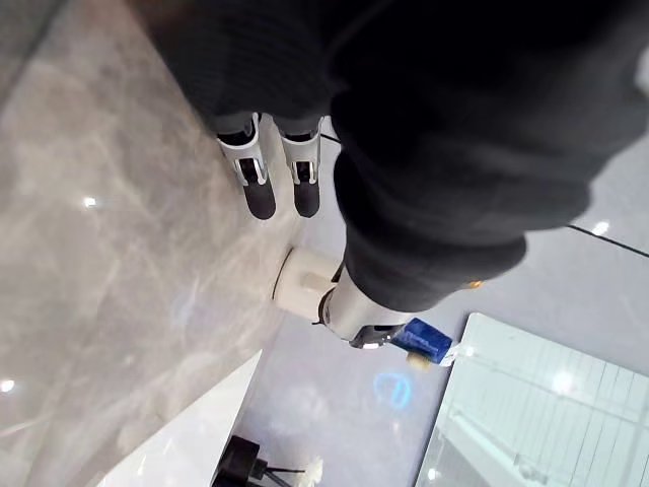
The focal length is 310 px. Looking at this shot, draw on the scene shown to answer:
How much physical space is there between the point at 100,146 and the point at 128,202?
0.054 ft

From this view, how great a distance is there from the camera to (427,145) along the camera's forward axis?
0.055 m

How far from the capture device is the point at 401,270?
0.283 feet

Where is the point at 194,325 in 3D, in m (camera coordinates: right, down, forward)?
(-0.073, 0.036, 0.161)

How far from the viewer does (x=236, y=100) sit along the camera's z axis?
86 millimetres

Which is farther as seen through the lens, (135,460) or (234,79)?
(135,460)

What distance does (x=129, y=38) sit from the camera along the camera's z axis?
0.060 meters

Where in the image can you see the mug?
(303, 284)

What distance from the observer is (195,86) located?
8.0 centimetres

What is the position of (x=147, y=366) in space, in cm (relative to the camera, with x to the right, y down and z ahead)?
(-7.9, 4.7, 13.1)

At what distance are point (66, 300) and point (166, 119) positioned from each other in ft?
0.171

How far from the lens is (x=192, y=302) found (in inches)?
5.74

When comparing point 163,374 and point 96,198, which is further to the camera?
point 163,374

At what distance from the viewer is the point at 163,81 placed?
0.075 meters

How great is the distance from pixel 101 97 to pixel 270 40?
37 mm

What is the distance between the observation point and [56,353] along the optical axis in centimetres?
7.8

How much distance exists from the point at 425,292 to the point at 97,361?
106 millimetres

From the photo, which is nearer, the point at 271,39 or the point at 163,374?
the point at 271,39
